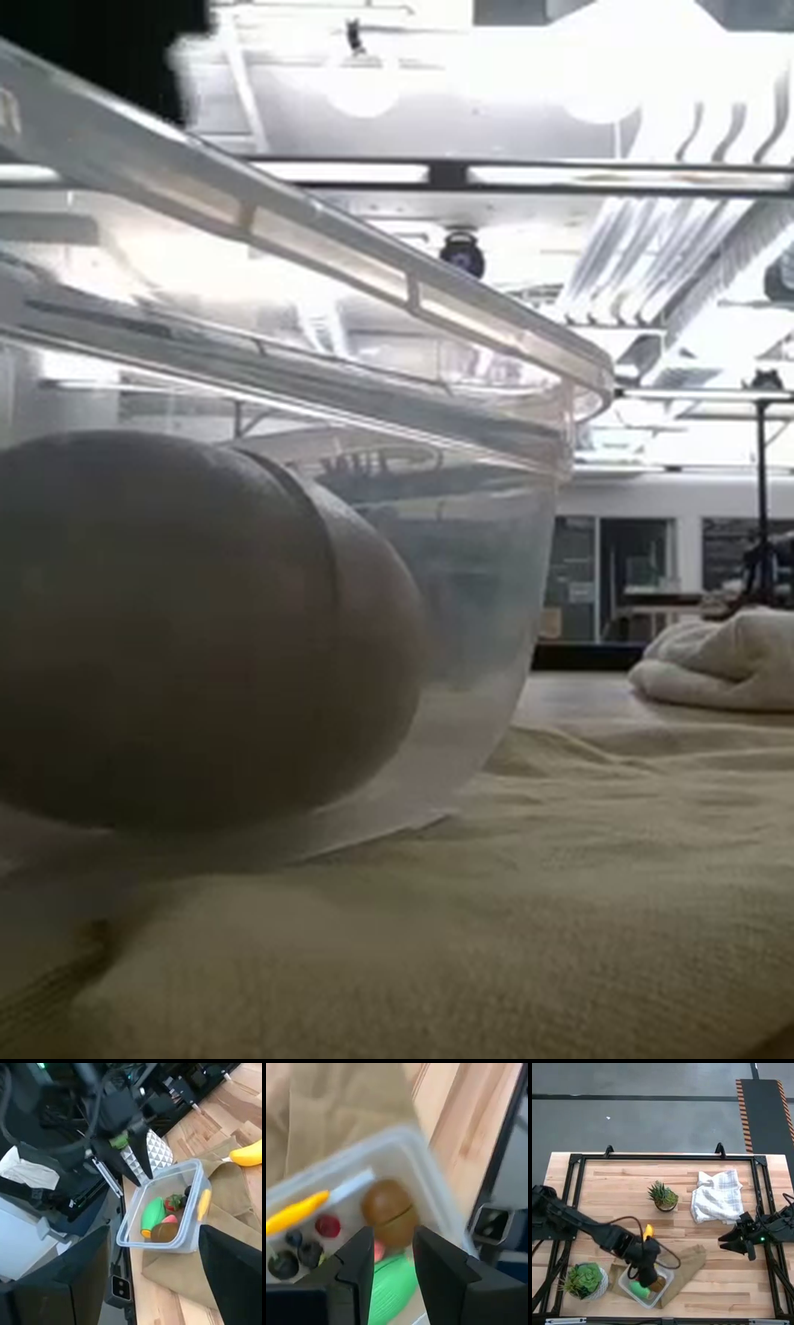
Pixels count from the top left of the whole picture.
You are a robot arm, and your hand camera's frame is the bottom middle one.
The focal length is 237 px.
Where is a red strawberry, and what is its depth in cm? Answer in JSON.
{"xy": [328, 1225], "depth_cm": 22.4}
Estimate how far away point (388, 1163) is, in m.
0.21
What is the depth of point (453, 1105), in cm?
29.3
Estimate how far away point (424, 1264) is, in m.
0.09
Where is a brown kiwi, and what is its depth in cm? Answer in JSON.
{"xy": [388, 1205], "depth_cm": 20.6}
